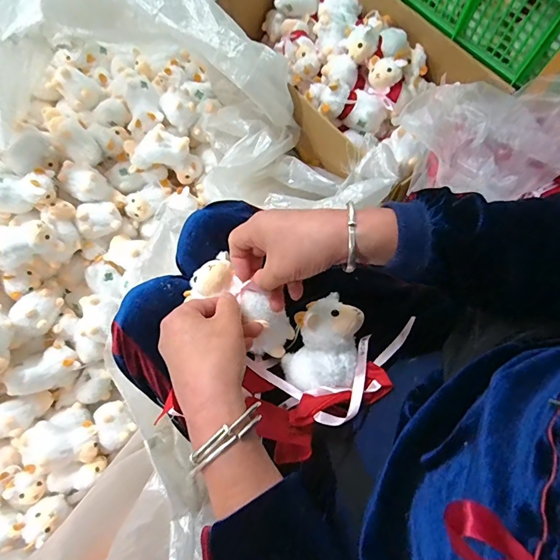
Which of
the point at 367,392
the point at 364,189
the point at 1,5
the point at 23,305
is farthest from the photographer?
the point at 1,5

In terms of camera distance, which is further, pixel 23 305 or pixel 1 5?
pixel 1 5

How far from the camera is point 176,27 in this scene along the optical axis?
2.015 ft

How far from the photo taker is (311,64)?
0.793 metres

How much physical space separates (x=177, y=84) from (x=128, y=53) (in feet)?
0.476

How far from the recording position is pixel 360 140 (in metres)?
0.750

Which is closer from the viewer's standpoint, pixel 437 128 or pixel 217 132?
pixel 437 128

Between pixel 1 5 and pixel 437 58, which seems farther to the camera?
pixel 1 5

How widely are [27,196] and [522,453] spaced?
79.8 centimetres

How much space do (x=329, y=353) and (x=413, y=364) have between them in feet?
0.294

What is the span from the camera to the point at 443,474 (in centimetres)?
30.6

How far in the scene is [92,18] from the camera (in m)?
0.645

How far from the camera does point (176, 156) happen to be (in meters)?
0.764

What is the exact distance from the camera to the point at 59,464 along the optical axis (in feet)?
2.321

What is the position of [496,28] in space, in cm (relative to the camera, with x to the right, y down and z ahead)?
(36.8, -42.7, 67.0)

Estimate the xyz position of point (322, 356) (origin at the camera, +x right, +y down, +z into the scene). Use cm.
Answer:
(4.4, 7.8, 40.1)

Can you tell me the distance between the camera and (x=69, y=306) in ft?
2.644

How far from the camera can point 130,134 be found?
79.9 centimetres

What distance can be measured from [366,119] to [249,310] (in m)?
0.497

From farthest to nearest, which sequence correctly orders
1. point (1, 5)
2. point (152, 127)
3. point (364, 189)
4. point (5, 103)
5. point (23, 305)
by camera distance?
1. point (1, 5)
2. point (152, 127)
3. point (23, 305)
4. point (5, 103)
5. point (364, 189)

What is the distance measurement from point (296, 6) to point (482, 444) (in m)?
0.870

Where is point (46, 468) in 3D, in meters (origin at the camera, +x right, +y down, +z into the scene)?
(-0.414, 0.335, 0.700)

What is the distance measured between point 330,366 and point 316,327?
0.139 ft
